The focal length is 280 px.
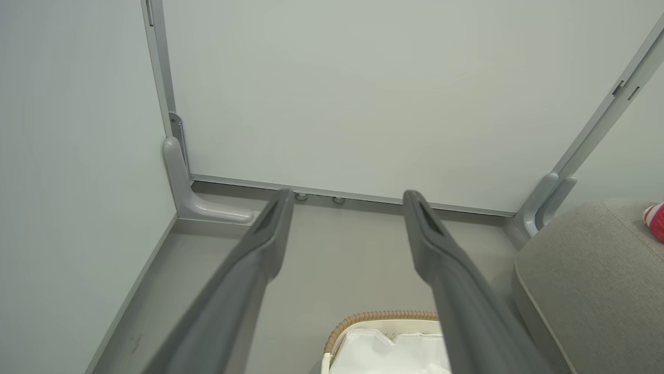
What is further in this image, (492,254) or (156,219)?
(492,254)

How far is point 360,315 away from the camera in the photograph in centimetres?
40.3

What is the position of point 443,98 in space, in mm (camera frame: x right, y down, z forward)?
(248, -196, 586)

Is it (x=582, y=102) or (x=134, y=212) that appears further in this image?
(x=582, y=102)

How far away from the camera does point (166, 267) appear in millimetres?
572

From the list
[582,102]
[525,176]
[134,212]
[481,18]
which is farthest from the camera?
[525,176]

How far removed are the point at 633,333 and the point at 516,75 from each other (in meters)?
0.498

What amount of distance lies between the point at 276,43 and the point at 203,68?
0.497 feet

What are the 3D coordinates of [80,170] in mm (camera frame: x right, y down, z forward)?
(-285, -18, 306)

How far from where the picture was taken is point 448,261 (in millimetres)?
74

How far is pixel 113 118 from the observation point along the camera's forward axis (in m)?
0.347

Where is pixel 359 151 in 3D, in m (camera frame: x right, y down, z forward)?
(0.070, -0.088, 0.660)

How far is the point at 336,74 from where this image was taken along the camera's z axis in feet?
1.797

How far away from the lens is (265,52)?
517 millimetres

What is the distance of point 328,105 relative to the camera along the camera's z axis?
588 millimetres

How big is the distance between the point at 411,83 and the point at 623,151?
656 millimetres

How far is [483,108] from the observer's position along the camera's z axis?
23.80 inches

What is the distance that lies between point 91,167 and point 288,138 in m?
0.375

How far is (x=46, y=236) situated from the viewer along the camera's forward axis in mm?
269

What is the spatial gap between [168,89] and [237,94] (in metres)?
0.137

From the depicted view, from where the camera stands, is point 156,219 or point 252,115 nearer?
point 156,219

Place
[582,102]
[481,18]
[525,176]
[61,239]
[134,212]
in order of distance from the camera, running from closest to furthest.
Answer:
[61,239] < [134,212] < [481,18] < [582,102] < [525,176]

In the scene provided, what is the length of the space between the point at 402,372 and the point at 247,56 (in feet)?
2.049
